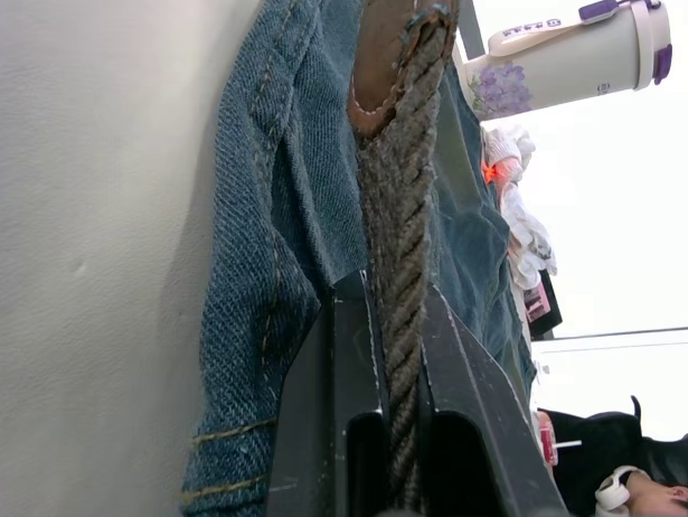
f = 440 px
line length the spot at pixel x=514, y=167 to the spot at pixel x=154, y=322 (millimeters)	590
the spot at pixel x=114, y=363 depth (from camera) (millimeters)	69
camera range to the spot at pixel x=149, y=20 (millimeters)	89
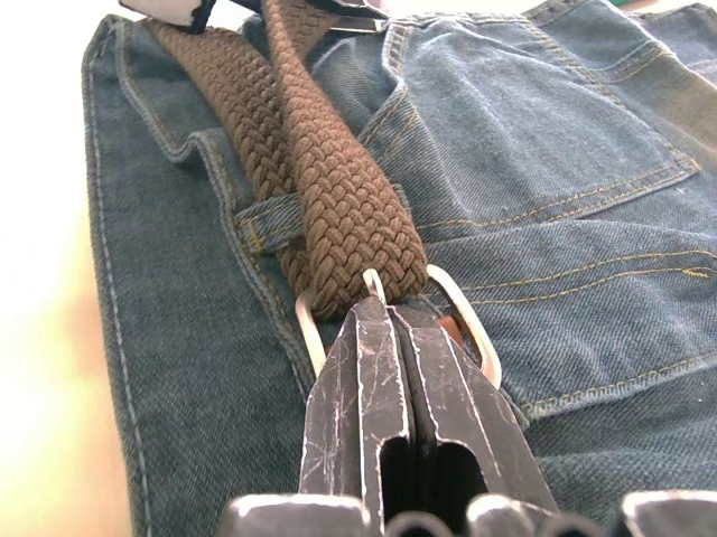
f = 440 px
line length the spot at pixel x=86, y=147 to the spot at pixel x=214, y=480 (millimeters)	107
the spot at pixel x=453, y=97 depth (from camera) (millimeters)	200
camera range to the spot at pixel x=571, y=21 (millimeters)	286
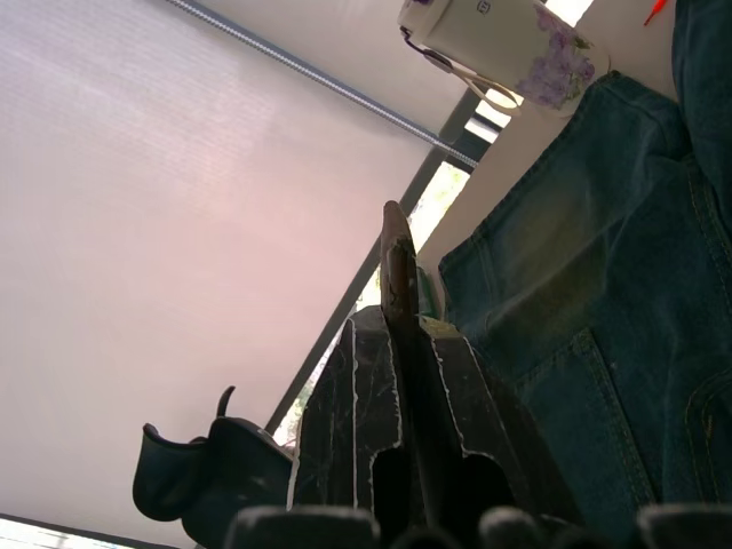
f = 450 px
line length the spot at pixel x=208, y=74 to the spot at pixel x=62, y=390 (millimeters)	836
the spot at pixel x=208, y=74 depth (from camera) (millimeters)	685
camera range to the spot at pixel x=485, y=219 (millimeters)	491
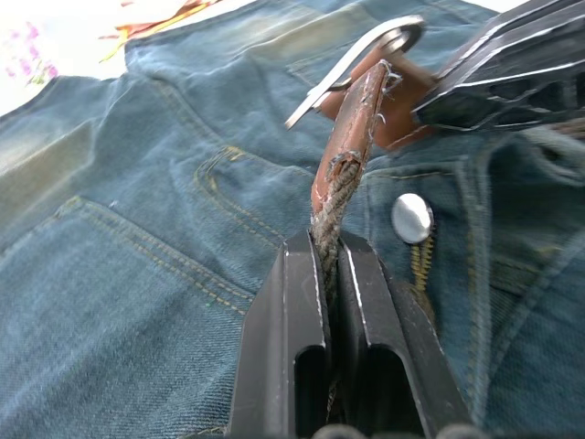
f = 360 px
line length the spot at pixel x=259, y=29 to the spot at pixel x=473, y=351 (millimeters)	364
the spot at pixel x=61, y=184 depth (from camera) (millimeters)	240
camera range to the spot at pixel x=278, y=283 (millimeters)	68
